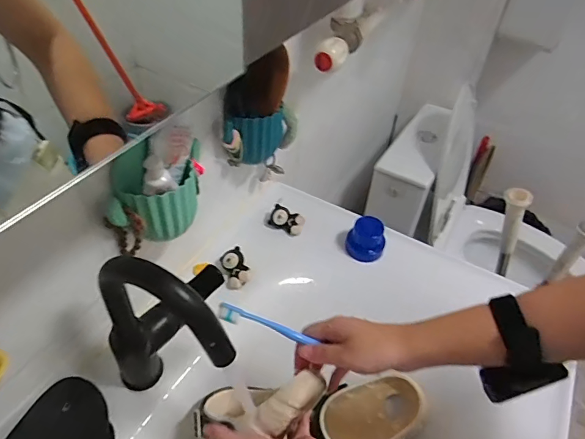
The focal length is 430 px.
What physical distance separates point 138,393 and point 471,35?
1162 millimetres

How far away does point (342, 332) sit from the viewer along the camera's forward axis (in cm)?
42.5

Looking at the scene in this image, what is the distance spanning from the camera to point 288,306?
0.67 meters

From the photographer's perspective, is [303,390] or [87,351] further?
[87,351]

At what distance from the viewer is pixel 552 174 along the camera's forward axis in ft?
4.96

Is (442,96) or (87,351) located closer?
(87,351)

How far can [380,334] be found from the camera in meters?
0.40

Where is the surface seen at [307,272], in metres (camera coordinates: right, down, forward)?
(0.023, 0.081, 0.665)

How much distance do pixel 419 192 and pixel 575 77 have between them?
626 millimetres

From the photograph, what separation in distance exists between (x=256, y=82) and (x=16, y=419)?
1.476 ft

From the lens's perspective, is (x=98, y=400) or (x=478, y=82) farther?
(x=478, y=82)

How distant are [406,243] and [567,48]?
2.809 ft

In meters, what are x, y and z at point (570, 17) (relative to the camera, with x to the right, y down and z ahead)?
(0.678, -0.494, 1.069)

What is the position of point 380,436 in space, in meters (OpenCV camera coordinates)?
(0.118, 0.291, 0.581)

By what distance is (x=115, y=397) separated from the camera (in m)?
0.49

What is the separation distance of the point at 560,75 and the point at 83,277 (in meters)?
1.31

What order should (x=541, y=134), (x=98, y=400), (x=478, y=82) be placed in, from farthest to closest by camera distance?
1. (x=541, y=134)
2. (x=478, y=82)
3. (x=98, y=400)

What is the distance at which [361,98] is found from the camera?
1.30 metres

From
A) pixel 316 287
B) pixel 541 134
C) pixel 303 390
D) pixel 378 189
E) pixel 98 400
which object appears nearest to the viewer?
pixel 303 390

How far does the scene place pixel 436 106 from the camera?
4.280 feet

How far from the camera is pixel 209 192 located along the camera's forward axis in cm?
61.8

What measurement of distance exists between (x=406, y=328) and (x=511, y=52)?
1066 mm

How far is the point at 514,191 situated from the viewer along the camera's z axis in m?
0.66
